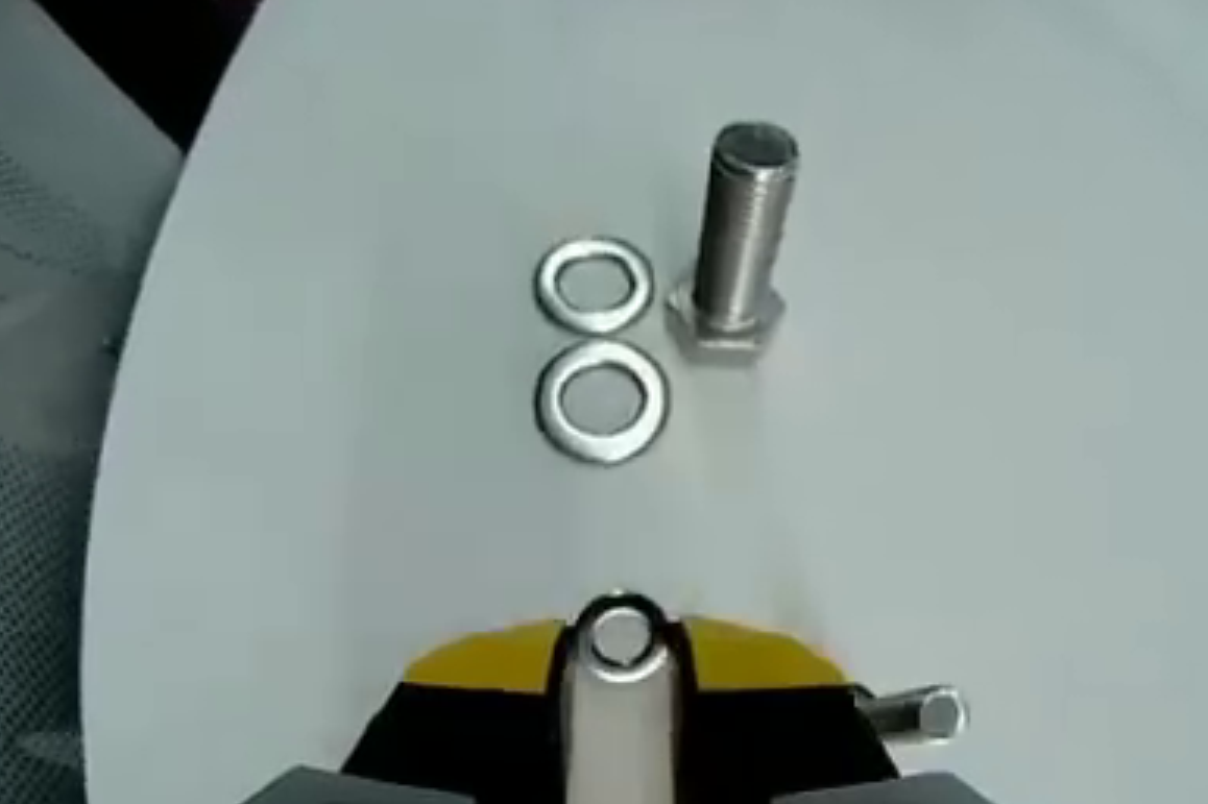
Planning a pinch grasp on the small washer at x=586, y=251: how wide is it (m)? Tell me briefly.
Answer: A gripper closing on the small washer at x=586, y=251 needs an opening of about 0.035 m.
i need the depth for the small washer at x=586, y=251
Answer in m. Tell me briefly.
Answer: Along the camera's viewing axis, the small washer at x=586, y=251 is 0.206 m out.
